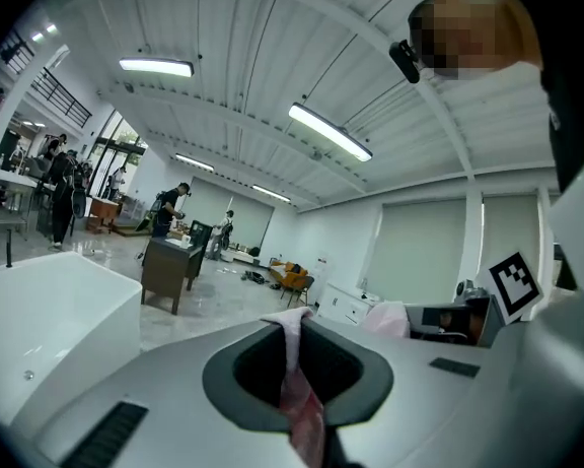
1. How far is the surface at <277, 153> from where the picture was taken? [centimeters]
298.3
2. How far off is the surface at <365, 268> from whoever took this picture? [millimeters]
2668
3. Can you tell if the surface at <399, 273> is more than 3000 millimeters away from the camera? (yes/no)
No.
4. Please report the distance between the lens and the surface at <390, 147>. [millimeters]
1801
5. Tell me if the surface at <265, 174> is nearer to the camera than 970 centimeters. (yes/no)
Yes.
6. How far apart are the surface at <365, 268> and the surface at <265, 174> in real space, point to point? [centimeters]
340.2
